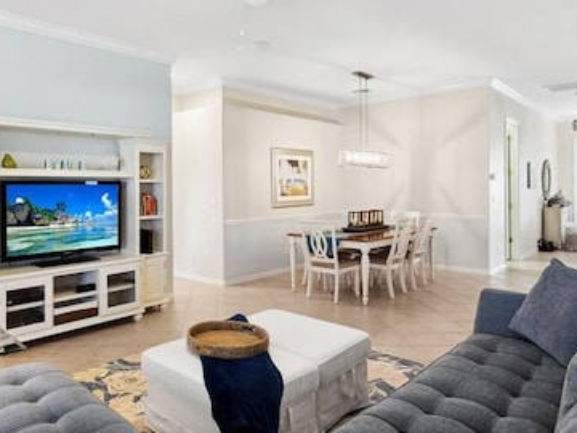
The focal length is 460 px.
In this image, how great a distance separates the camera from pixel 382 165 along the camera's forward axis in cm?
673

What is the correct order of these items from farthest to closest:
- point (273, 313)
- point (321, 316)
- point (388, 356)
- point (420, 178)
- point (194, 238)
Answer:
1. point (420, 178)
2. point (194, 238)
3. point (321, 316)
4. point (388, 356)
5. point (273, 313)

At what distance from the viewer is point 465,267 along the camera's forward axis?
23.8 feet

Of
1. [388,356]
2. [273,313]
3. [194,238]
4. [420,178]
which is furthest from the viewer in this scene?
[420,178]

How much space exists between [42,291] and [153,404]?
5.81ft

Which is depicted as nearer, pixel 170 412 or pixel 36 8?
pixel 170 412

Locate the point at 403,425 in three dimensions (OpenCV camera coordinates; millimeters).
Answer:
(362, 692, 1700)

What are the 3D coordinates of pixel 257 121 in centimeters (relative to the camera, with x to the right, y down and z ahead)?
(-47, -136, 651)

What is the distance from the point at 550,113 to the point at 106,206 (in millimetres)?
9113

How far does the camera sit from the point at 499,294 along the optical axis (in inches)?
112

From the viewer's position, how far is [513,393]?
205 cm

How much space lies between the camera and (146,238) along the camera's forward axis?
463 cm

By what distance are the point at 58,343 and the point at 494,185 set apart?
6100mm

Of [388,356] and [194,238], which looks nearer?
[388,356]

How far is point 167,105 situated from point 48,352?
2.76 m

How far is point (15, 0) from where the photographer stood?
314 cm

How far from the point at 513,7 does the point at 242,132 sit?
3330 millimetres

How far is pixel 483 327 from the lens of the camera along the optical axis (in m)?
2.78

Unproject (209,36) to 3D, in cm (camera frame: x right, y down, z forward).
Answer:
(-76, -172, 426)

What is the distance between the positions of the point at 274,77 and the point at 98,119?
262 centimetres

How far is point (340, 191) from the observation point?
27.2 ft

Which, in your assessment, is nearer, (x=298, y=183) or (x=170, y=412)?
(x=170, y=412)

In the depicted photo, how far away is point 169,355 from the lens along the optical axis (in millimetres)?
2334
